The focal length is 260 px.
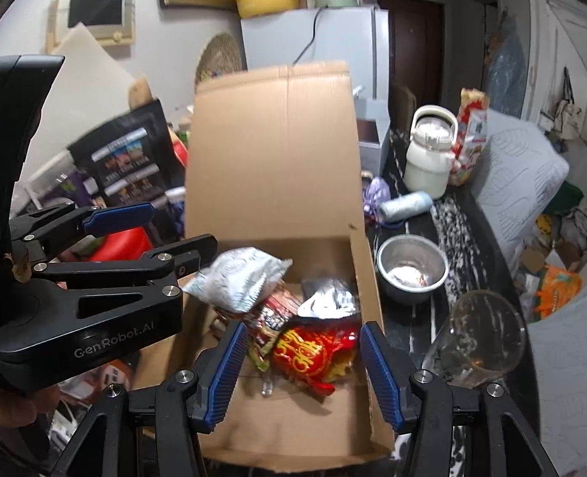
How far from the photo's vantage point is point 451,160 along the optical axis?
419 mm

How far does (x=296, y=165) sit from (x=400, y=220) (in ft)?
0.80

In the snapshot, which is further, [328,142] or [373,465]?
[328,142]

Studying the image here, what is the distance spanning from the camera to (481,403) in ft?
0.18

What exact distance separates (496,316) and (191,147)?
42.0 cm

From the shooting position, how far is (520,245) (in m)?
0.40

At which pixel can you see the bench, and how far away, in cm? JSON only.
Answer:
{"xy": [459, 239], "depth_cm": 40.1}

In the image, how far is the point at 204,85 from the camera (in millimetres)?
328

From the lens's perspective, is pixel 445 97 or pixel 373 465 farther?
pixel 445 97

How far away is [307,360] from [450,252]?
1.042 ft

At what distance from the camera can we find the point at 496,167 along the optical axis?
19.01 inches

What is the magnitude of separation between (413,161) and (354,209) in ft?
0.86

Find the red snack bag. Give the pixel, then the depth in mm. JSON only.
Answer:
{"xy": [313, 351], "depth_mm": 222}

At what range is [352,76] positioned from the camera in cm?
75.6

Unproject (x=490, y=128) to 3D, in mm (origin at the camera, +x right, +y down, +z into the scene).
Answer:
(541, -324, 513)

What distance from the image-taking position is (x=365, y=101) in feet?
1.89

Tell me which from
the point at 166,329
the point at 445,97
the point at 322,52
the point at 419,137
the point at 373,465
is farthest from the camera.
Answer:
the point at 445,97

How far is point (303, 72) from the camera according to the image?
311mm

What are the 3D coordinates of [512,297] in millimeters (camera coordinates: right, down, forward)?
(355, 89, 294)
